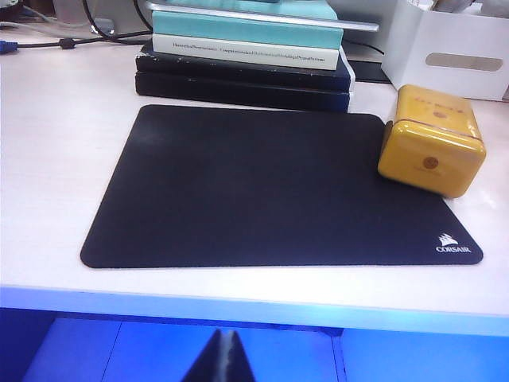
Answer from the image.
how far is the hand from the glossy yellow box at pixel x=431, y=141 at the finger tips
0.301 meters.
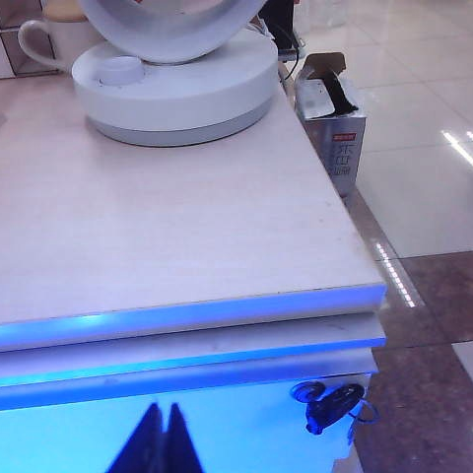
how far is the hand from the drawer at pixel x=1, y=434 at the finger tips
0.265 meters.
